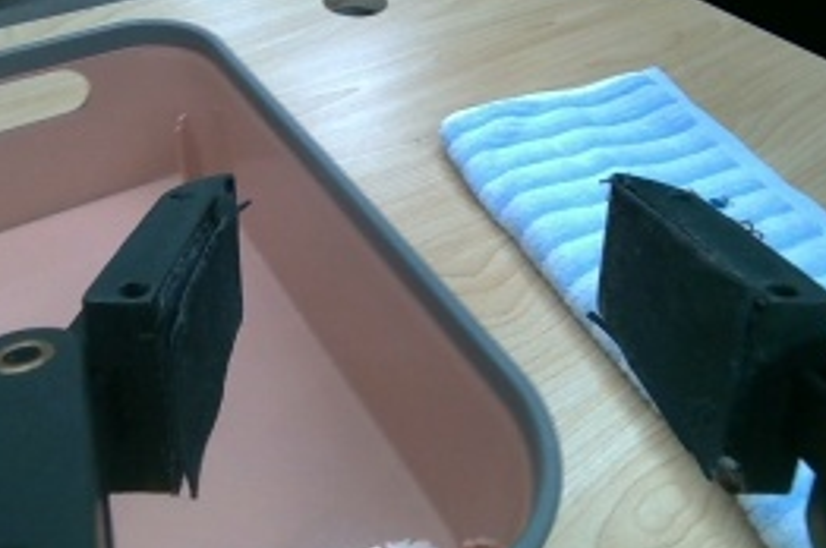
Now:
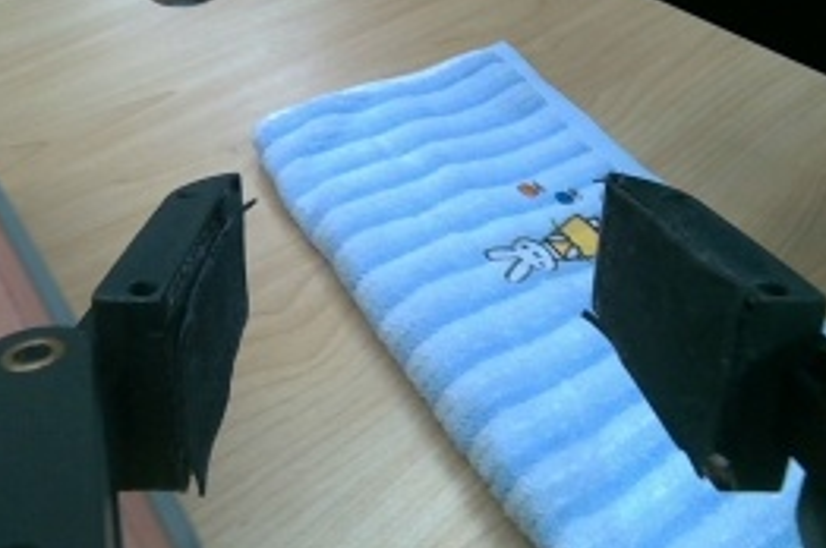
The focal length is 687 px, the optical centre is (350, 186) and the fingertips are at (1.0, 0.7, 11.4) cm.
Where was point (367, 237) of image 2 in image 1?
[552, 219]
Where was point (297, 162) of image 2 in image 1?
[483, 153]
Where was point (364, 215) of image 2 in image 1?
[546, 201]
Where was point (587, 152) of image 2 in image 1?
[736, 167]
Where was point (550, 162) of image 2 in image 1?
[703, 172]
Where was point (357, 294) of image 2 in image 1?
[546, 264]
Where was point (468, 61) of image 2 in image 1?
[624, 81]
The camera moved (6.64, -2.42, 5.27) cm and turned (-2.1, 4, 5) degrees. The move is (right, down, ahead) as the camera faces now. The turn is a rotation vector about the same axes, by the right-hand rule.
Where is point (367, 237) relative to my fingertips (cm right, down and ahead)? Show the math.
In image 1: (552, 219)
Lens distortion: small
With the camera's turn undone = (552, 219) rotated by (2.1, -4, -5) degrees = (502, 178)
Disparity in x = 502 - 367 = 135 px
Pixels from centre = 502 - 350 = 152 px
Depth = (focal length · move right - pixels from centre · move ahead) / disparity = (687 · 6.64 - 152 · 5.27) / 135 = (4561.68 - 801.04) / 135 = 3760.64 / 135 = 27.9 cm
Right of the camera = (x - centre x) · depth / focal length = (367 - 350) · 27.9 / 687 = 0.7 cm
Down from the camera = (y - centre y) · depth / focal length = (237 - 186) · 27.9 / 687 = 2.1 cm
Offset = (right, down, depth) - fingertips = (0.7, 2.1, 27.9) - (1.0, 0.7, 11.4) = (-0.3, 1.4, 16.5) cm
Between the fingers? no
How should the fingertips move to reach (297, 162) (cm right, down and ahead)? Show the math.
In image 1: (483, 153)
Lens distortion: small
With the camera's turn undone = (483, 153) rotated by (2.1, -4, -5) degrees = (430, 119)
Disparity in x = 430 - 297 = 133 px
Pixels from centre = 430 - 350 = 80 px
Depth = (focal length · move right - pixels from centre · move ahead) / disparity = (687 · 6.64 - 80 · 5.27) / 133 = (4561.68 - 421.6) / 133 = 4140.08 / 133 = 31.1 cm
Right of the camera = (x - centre x) · depth / focal length = (297 - 350) · 31.1 / 687 = -2.4 cm
Down from the camera = (y - centre y) · depth / focal length = (162 - 186) · 31.1 / 687 = -1.1 cm
Offset = (right, down, depth) - fingertips = (-2.4, -1.1, 31.1) - (1.0, 0.7, 11.4) = (-3.4, -1.8, 19.7) cm
Between the fingers? no
